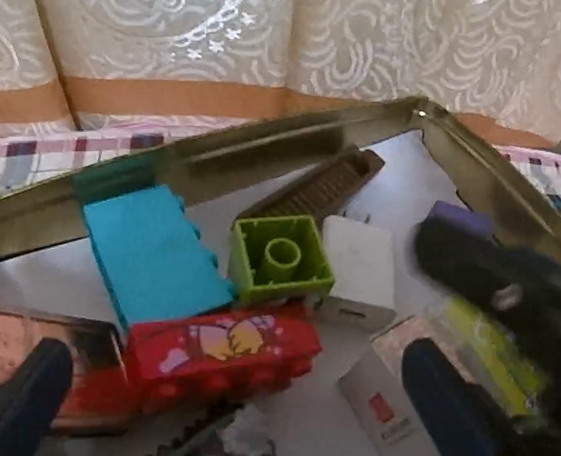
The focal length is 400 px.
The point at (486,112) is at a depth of 0.290 m.
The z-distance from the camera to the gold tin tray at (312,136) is 0.216 m.
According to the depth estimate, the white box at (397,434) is 0.128 m from the camera.
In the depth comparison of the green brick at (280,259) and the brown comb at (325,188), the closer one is the green brick.
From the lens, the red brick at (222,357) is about 0.115 m away.
